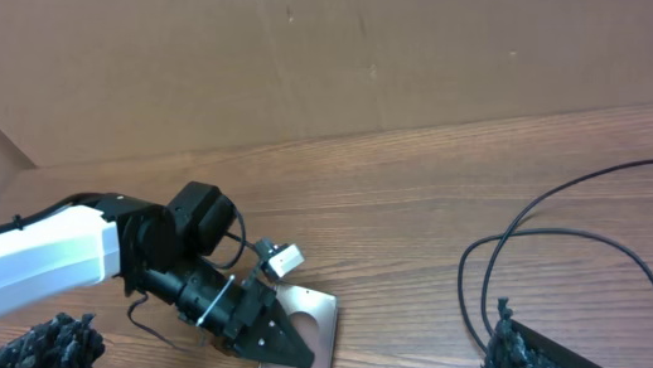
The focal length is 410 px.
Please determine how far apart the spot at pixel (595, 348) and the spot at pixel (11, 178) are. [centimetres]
approx. 116.3 centimetres
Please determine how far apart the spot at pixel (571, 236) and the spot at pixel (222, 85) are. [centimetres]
approx. 54.9 centimetres
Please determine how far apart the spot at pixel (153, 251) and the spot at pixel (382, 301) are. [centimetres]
approx. 27.7 centimetres
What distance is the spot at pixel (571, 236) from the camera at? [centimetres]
approx. 50.5 centimetres
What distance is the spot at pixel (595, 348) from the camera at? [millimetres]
approx. 420 millimetres
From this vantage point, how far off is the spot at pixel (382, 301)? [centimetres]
approx. 50.3 centimetres
